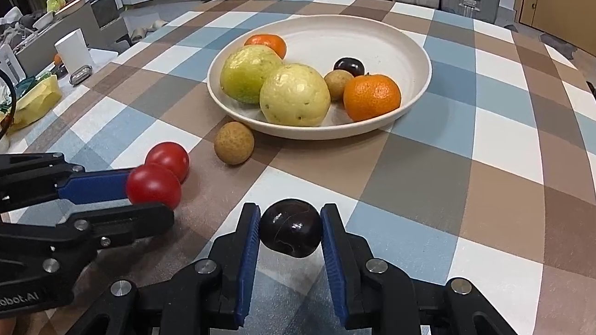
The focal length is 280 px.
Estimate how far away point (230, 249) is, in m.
0.091
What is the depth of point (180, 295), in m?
0.066
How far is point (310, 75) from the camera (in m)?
0.173
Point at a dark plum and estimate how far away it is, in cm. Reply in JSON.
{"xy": [348, 66], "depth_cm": 22.0}
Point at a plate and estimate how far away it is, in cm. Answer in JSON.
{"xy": [423, 66], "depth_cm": 21.4}
